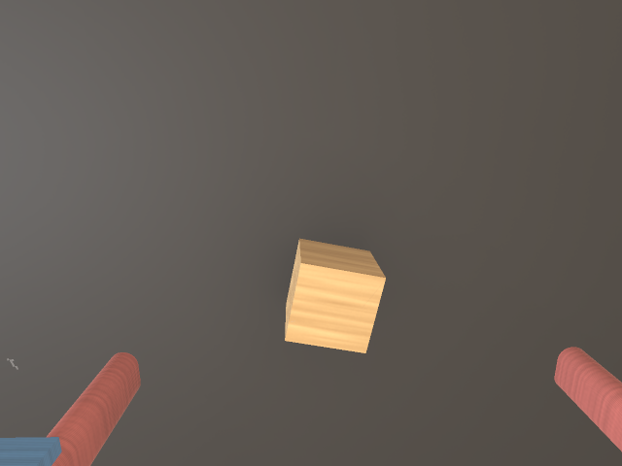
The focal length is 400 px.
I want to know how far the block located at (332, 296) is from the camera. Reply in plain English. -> Around 12.3 cm.
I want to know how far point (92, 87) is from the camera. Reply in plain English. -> Around 12.9 cm.
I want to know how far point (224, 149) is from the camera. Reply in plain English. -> Around 13.6 cm.
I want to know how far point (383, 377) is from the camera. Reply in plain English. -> Around 16.2 cm.
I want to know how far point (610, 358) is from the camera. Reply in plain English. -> Around 16.5 cm.
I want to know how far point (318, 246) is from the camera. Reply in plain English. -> Around 14.1 cm.
